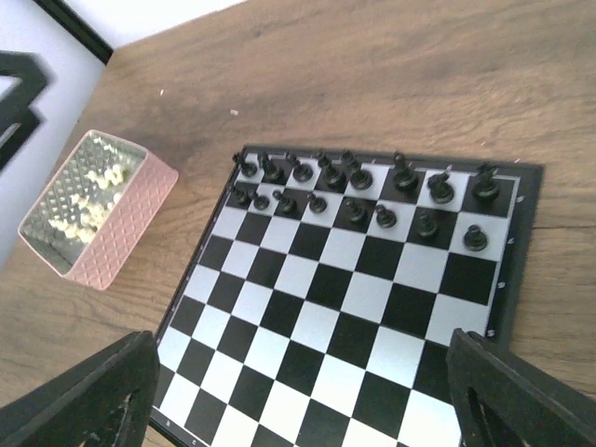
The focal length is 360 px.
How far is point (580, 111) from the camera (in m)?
0.27
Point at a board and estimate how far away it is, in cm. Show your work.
Location: (304, 331)
Opposite edges: (176, 292), (513, 315)
Size in pixels = √((513 - 176)² + (315 - 292)²) = 338 px
True size ≈ 28.3 cm
Distance = focal length × true size / size in pixels = 360 × 28.3 / 338 = 30.1 cm
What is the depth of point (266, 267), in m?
0.32
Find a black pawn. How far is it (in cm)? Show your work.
Location: (475, 237)
Opposite edges: (464, 237), (487, 237)
Size in pixels = 487 - 464 = 23 px
True size ≈ 1.5 cm
Distance = focal length × true size / size in pixels = 360 × 1.5 / 23 = 23.5 cm
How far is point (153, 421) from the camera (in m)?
0.30
